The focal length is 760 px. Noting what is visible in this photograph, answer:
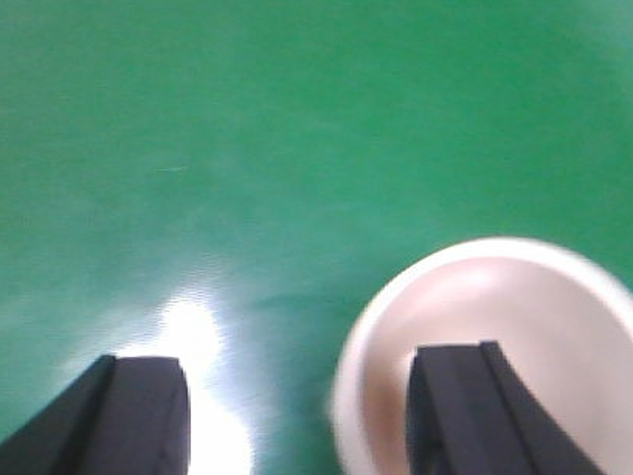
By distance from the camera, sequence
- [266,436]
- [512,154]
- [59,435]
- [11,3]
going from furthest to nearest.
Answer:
[11,3]
[512,154]
[266,436]
[59,435]

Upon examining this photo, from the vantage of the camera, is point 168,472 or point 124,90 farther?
point 124,90

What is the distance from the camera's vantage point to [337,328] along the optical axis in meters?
0.294

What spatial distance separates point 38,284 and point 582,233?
0.213 m

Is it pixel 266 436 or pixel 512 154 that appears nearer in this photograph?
pixel 266 436

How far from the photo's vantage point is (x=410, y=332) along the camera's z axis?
0.222 meters

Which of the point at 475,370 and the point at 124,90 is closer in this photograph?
the point at 475,370

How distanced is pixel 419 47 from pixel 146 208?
0.132 m

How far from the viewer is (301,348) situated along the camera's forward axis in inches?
11.51

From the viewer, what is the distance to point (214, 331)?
29.5cm

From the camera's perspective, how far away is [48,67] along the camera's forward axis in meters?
0.325

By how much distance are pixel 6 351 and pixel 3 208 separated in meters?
0.058

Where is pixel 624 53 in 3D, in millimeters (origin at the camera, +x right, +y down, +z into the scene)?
(128, -76, 320)

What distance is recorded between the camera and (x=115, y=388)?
0.327 feet

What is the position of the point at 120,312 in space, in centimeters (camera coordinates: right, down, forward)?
(-7.6, 2.9, 29.7)

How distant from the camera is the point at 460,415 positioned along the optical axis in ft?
0.313

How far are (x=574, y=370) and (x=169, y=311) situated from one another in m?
0.153

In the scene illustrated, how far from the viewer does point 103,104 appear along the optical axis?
0.320 meters

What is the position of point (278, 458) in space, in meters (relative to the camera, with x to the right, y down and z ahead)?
(-0.014, 0.080, 0.283)

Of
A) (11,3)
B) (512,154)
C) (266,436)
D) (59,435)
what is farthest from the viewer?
(11,3)

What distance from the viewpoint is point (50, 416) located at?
94 mm

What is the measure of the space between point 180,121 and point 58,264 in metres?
0.076

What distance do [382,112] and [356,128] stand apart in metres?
0.013
